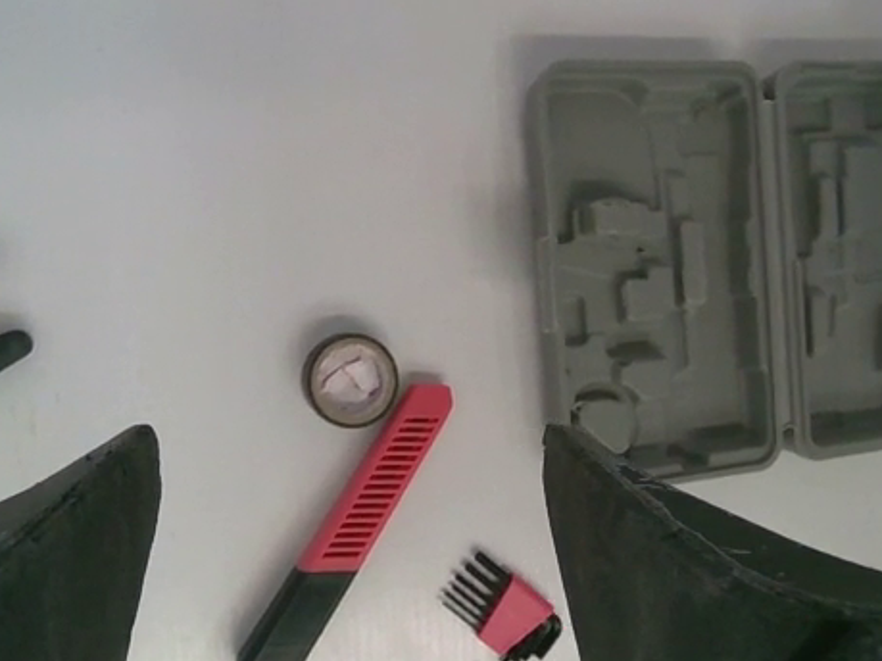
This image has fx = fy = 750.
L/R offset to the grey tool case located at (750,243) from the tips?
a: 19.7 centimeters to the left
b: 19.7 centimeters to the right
b

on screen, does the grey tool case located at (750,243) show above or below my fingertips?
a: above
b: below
a

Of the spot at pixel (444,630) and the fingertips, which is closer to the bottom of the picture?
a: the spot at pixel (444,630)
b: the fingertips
a

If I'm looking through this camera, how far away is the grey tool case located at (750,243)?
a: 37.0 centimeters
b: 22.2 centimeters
a

